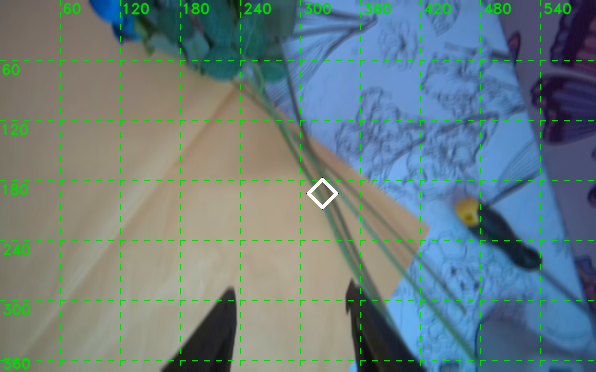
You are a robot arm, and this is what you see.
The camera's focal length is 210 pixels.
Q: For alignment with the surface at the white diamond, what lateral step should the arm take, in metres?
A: Right by 0.036 m.
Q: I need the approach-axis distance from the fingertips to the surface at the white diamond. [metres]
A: Approximately 0.144 m.
